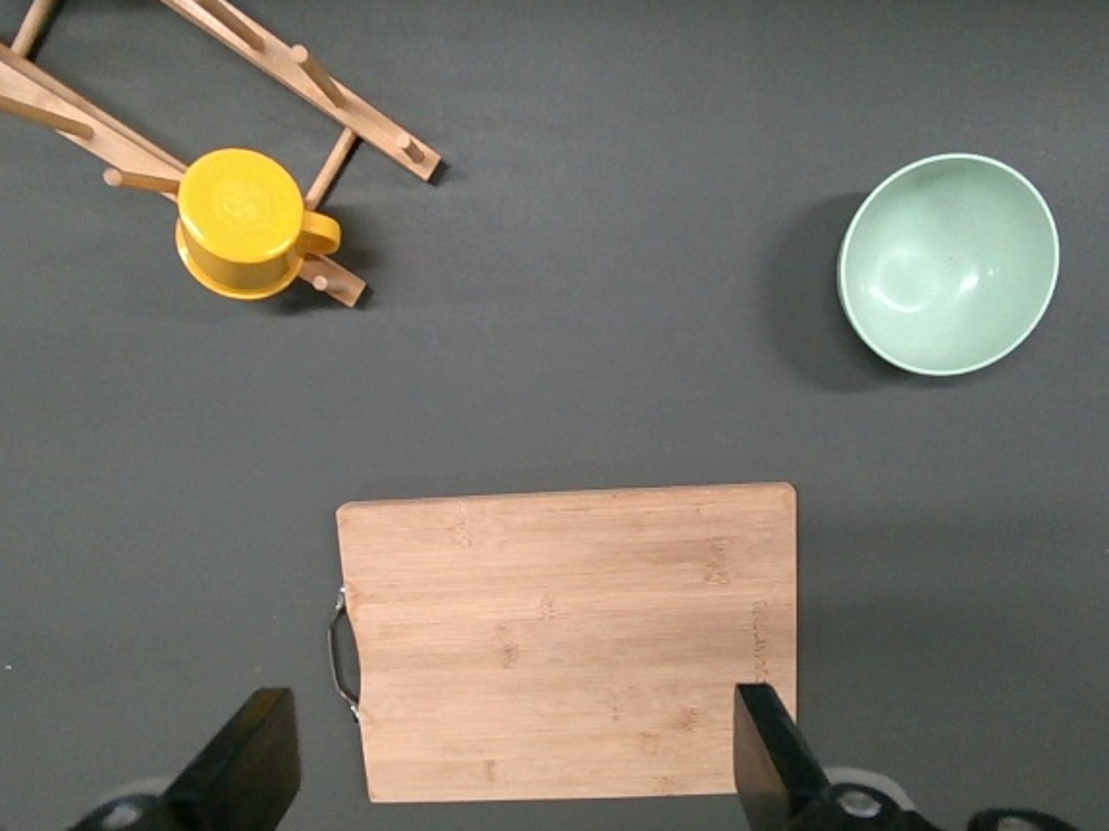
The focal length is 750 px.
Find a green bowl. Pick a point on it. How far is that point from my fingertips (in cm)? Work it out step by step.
Where the fingertips would meet: at (518, 734), depth ≈ 16.4 cm
Green bowl: at (951, 251), depth ≈ 49.8 cm
Ahead = object depth - fingertip depth = 49.8 - 16.4 = 33.4 cm
Right of the fingertips ≈ 27.0 cm
Down from the fingertips ≈ -19.7 cm
Straight-line distance = sqrt(ahead^2 + right^2 + down^2) = sqrt(33.4^2 + 27.0^2 + (-19.7)^2) = 47.3 cm
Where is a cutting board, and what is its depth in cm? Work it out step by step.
Pixel: (556, 644)
Edges: (359, 655), (794, 636)
Span in pixels = sqrt((794 - 359)^2 + (655 - 636)^2) = 435 px
Actual span ≈ 32.3 cm
Distance from the camera = focal length * actual span / span in pixels = 750 * 32.3 / 435 = 55.7 cm
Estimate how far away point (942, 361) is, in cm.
48.6
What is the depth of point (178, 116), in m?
0.510
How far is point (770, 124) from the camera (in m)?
0.501
